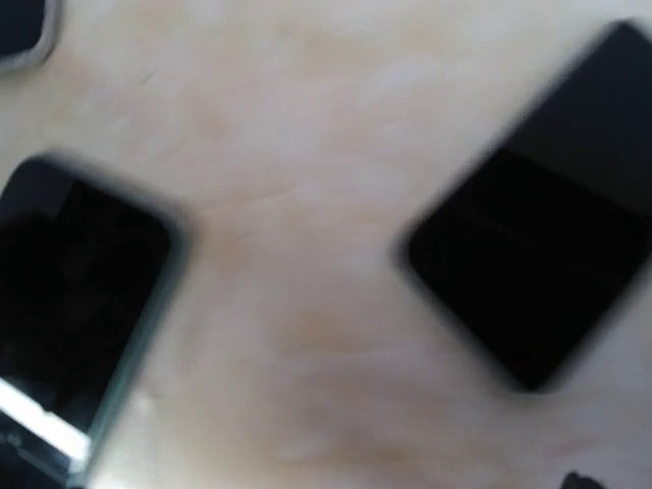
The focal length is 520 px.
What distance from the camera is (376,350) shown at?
6.49 inches

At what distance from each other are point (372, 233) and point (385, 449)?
7.0cm

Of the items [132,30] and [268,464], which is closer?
[268,464]

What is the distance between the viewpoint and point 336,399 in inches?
6.36

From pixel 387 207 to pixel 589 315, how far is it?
0.077 m

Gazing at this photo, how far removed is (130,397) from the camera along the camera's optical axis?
0.161 m

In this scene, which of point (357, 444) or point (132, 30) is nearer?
point (357, 444)

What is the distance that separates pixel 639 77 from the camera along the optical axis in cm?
17.7

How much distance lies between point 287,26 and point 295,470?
157 millimetres

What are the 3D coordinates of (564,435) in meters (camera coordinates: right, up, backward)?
(0.082, -0.064, -0.159)

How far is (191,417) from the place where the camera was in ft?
0.525

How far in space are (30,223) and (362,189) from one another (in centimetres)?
11.7

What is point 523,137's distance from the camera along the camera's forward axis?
172 millimetres

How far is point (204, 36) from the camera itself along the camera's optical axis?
0.614 ft

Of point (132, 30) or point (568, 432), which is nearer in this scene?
point (568, 432)

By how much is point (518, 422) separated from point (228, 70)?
0.159 meters

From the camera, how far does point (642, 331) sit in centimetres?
16.6

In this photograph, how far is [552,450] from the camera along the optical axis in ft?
0.520

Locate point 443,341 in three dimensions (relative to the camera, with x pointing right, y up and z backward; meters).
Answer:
(0.040, -0.032, -0.165)

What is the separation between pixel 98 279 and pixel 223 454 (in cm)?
7.1

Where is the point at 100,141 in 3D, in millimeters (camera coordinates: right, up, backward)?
(-80, 38, -178)
